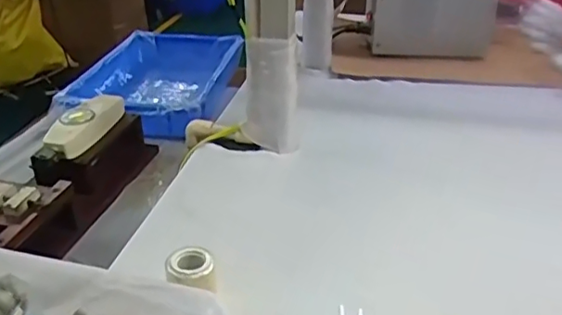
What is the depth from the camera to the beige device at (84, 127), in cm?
102.5
